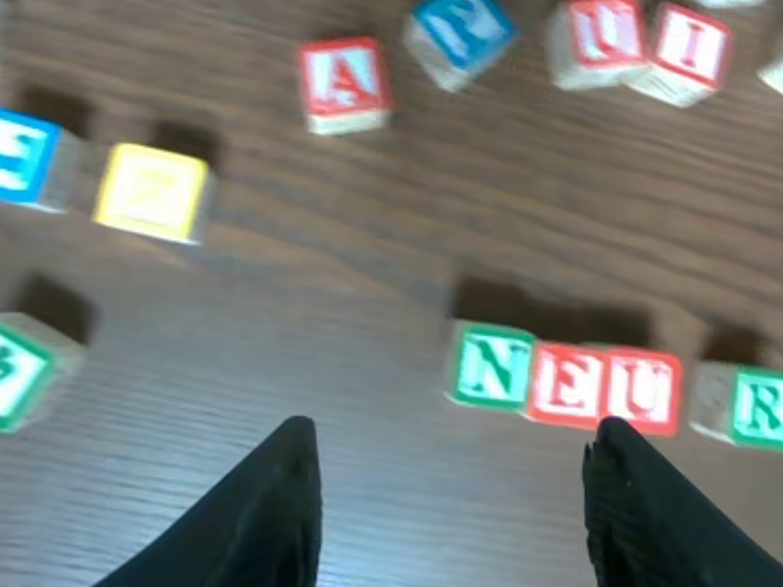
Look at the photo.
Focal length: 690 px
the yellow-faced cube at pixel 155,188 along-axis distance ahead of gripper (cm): 15.3
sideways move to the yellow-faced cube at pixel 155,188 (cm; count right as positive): -10.5
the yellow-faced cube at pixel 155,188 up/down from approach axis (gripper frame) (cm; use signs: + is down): 2.7
